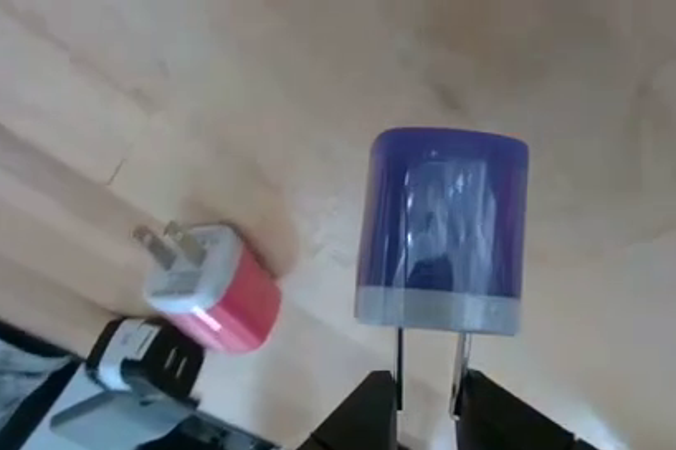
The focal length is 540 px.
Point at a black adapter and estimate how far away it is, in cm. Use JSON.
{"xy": [146, 356], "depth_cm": 24.2}
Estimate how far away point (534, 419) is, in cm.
8.1
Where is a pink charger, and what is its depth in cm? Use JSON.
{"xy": [212, 292], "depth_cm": 16.9}
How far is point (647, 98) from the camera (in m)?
0.11
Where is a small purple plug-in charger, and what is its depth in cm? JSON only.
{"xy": [443, 225], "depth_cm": 10.4}
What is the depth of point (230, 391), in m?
0.33
